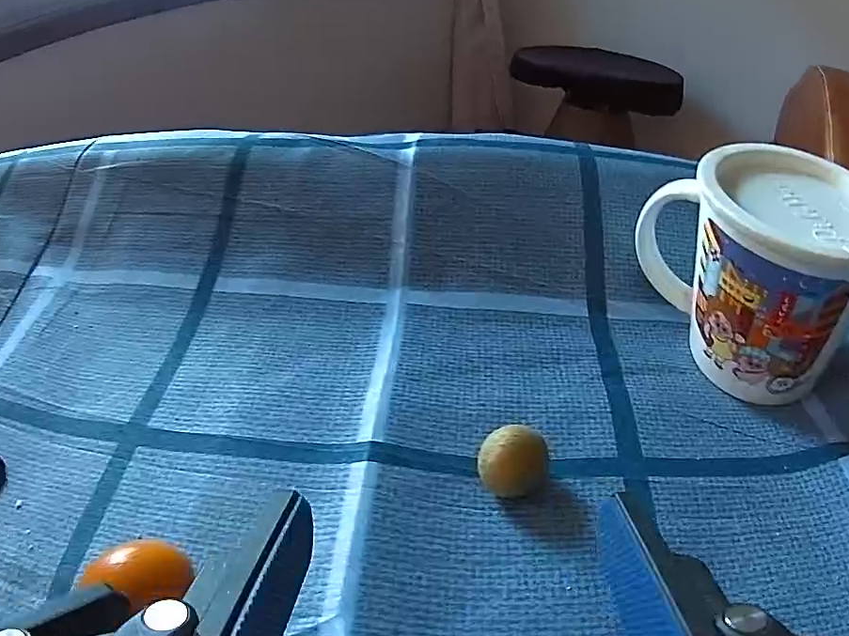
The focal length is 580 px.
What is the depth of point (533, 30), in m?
2.16
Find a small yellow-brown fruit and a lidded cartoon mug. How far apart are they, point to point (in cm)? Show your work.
Small yellow-brown fruit: at (514, 461), depth ≈ 19.7 cm
Lidded cartoon mug: at (784, 287), depth ≈ 19.7 cm
Offset in the image plane ≈ 12.5 cm
Depth offset = 19.7 - 19.7 = 0.0 cm
Total distance = √(offset in the image plane² + depth offset²) = √(12.5² + 0.0²) = 12.5 cm
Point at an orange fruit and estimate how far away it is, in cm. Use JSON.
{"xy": [135, 569], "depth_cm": 13.9}
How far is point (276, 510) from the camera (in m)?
0.11
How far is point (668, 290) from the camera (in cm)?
28.2
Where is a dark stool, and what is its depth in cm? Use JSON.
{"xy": [596, 81], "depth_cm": 166.6}
